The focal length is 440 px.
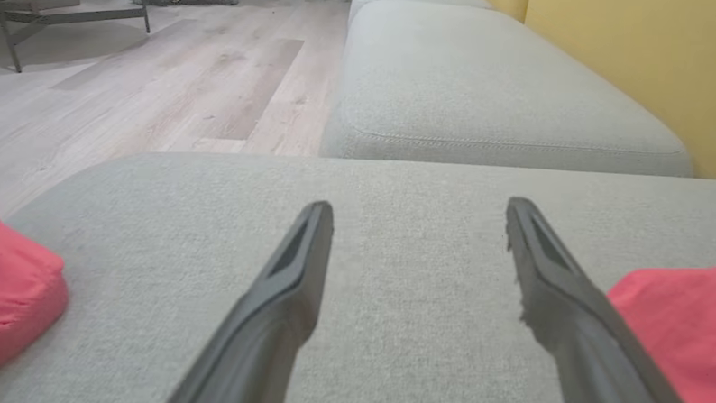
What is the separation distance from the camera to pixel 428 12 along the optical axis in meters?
1.237

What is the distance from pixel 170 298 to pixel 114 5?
3.095 metres

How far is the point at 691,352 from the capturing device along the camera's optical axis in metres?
0.212

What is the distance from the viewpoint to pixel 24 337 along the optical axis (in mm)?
248

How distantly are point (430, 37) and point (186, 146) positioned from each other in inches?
28.55

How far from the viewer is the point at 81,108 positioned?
1441 millimetres

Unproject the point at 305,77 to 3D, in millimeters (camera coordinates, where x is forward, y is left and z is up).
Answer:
(1820, 213, 507)

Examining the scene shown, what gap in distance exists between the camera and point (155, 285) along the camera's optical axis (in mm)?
289

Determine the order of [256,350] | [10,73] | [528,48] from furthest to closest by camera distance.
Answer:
1. [10,73]
2. [528,48]
3. [256,350]

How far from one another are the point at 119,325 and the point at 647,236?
370mm

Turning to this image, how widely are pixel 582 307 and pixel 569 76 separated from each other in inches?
32.94

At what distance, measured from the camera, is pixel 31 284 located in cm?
25.8

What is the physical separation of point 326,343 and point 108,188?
0.852ft

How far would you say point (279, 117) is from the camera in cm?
144.6

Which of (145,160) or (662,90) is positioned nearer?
(145,160)

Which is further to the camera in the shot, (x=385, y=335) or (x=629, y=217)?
(x=629, y=217)

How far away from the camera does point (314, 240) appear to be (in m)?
0.092

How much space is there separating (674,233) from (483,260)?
0.174m

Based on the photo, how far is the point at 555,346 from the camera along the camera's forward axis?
0.257 ft

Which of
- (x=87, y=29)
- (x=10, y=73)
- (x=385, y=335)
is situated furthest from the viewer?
(x=87, y=29)

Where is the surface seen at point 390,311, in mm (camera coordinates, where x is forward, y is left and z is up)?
(265, -19, -65)

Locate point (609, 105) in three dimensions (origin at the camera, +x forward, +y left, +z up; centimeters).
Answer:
(67.0, -41.2, 15.7)
